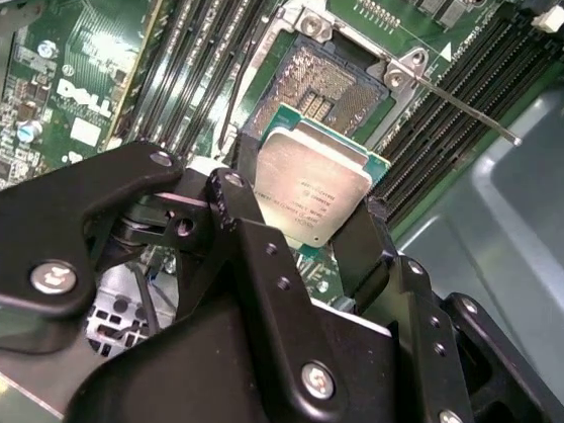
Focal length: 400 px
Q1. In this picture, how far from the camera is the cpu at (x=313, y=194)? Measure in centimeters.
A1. Its depth is about 14.8 cm.

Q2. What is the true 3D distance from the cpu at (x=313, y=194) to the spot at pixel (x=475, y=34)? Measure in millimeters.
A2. Straight line: 109 mm.

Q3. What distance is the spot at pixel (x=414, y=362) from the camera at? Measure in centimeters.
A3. 8.1 cm, roughly.

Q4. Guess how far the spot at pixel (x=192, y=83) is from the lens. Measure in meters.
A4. 0.187 m, roughly.

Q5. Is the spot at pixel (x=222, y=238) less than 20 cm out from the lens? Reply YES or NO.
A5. YES

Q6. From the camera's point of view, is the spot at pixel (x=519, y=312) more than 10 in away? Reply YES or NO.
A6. NO

